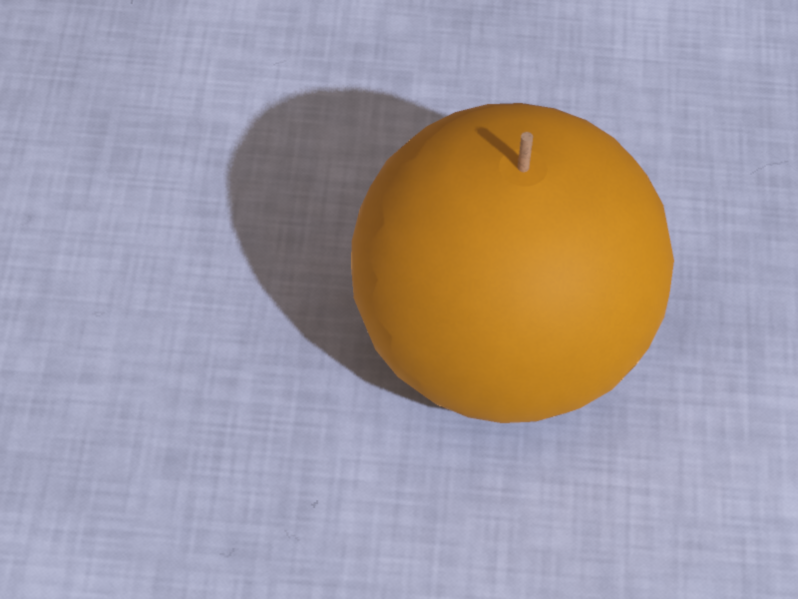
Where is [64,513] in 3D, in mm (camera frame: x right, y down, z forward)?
(-75, 48, 494)

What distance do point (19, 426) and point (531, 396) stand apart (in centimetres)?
12.0

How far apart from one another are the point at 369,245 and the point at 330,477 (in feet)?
0.188

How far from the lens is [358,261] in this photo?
487mm

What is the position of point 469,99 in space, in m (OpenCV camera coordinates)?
(0.018, -0.052, 0.572)

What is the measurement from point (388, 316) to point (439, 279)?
0.059 feet

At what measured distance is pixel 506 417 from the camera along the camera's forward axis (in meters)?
0.486

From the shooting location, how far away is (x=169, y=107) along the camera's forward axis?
0.567 metres

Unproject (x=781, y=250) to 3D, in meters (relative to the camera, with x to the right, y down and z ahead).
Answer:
(0.095, -0.012, 0.546)

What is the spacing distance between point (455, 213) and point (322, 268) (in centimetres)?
7.7

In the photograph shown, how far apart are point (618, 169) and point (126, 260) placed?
0.426ft

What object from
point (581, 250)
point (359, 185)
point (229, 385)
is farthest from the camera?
point (359, 185)

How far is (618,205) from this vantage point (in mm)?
473

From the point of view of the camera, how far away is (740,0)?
59.7 centimetres

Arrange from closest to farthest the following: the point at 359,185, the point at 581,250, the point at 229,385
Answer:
the point at 581,250
the point at 229,385
the point at 359,185

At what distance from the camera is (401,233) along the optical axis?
0.473m

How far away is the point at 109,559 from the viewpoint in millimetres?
487

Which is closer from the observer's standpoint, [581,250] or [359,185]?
[581,250]

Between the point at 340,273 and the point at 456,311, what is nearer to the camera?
the point at 456,311

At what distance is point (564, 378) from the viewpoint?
47.4cm

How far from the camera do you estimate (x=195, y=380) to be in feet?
1.694

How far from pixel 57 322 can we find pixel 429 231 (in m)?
0.107

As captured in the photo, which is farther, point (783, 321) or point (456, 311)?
point (783, 321)
